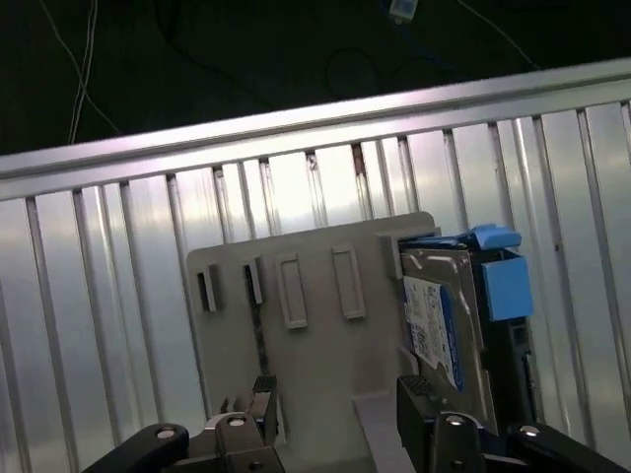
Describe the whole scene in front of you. A grey plate with raised slots rests on a shiny, ribbed metal surface, and a drive with a white and blue label stands at its right side in a black caddy with light blue parts. The black fingers of my gripper reach in from the bottom of the view. Beyond the metal edge at the top it is dark, with a few thin cables visible.
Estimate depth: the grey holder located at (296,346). 31.8 cm
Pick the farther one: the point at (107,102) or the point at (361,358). the point at (107,102)
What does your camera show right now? My black gripper fingers are in front of a grey slotted plate, which has a hard drive in a black and blue caddy at its right side, on a ribbed metal surface.
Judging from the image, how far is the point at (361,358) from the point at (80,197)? 27.0 cm
